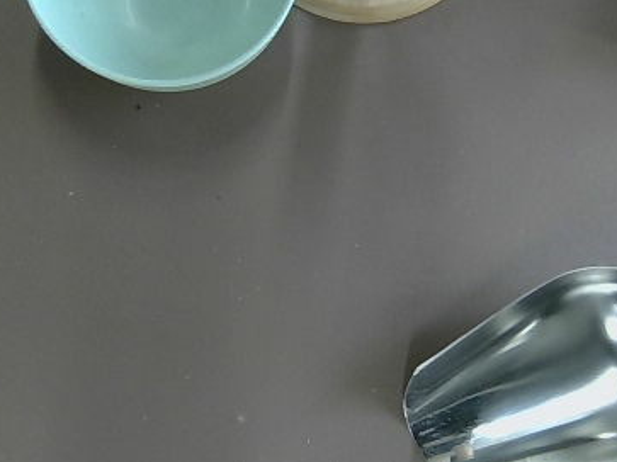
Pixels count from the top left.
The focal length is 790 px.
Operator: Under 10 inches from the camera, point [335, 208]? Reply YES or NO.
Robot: NO
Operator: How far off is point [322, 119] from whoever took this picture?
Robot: Point [322, 119] is at a depth of 16.8 inches.
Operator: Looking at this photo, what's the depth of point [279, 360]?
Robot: Point [279, 360] is at a depth of 16.2 inches.
